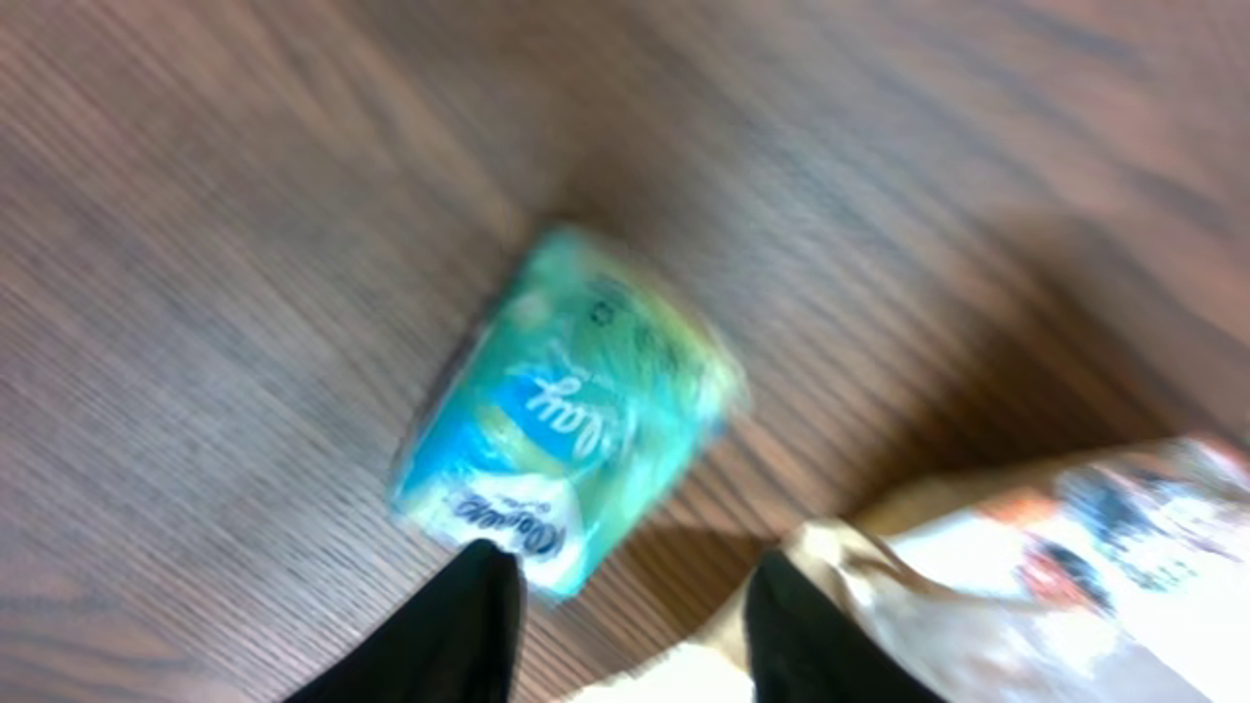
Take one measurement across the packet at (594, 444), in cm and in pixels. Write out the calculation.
Actual span ≈ 5.3 cm
Endpoints: (468, 357), (664, 493)
Span in pixels = √((664 - 468)² + (493 - 357)²) = 239 px
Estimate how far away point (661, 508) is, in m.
0.174
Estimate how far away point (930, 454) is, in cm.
17.3
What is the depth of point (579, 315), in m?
0.126
